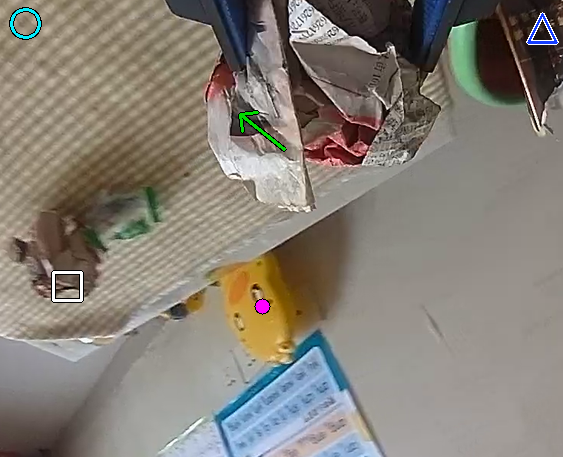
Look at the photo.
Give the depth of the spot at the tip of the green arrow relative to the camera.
Maybe 4.5 inches.
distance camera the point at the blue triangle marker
7.9 inches from the camera.
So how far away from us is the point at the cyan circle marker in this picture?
The point at the cyan circle marker sits about 9.5 inches away.
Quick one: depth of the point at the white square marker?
14.1 inches from the camera.
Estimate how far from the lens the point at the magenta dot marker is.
About 32.8 inches from the camera.
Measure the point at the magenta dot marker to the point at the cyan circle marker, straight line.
Looks like 25.9 inches.
